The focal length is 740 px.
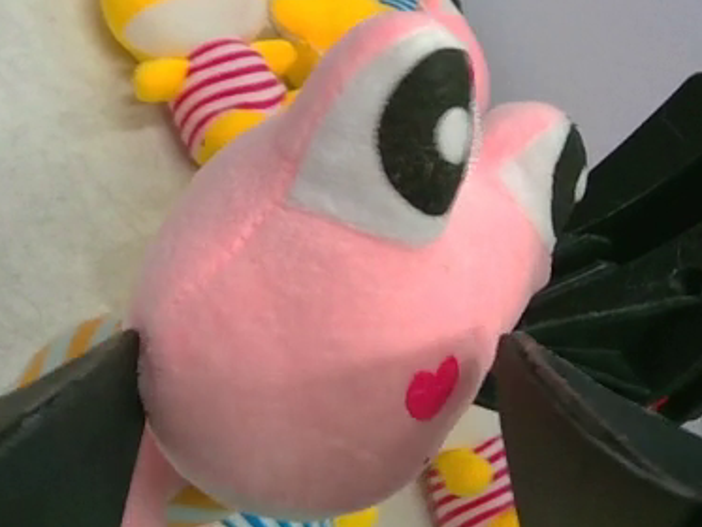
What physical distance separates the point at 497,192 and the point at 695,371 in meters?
0.094

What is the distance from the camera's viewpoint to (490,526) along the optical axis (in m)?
0.529

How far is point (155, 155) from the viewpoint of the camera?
0.507 m

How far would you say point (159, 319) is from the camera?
13.5cm

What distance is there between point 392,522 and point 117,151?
0.329m

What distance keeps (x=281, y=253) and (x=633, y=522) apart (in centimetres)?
7.4

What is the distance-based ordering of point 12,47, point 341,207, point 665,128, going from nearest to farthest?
point 341,207
point 665,128
point 12,47

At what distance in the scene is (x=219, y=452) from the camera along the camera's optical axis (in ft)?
0.448

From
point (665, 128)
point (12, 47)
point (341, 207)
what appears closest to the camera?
point (341, 207)

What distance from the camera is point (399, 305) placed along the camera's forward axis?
0.135m

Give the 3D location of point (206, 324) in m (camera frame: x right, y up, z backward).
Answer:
(-0.026, -0.011, -0.132)

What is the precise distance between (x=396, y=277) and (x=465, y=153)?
1.01 inches

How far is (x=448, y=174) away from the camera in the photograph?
0.130m

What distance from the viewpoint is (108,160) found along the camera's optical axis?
47.9cm

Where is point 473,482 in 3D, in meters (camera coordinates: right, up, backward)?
(0.087, -0.156, -0.525)

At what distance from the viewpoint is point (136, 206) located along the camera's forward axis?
48.3 cm

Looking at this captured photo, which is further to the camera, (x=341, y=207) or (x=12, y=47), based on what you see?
(x=12, y=47)

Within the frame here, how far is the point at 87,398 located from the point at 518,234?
9.6cm

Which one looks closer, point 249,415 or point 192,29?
point 249,415

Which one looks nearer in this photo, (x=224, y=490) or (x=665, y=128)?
(x=224, y=490)

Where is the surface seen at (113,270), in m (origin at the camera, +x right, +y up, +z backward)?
(-0.146, -0.004, -0.457)

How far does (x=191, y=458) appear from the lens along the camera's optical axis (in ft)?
0.457

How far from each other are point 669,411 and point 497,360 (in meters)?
0.098
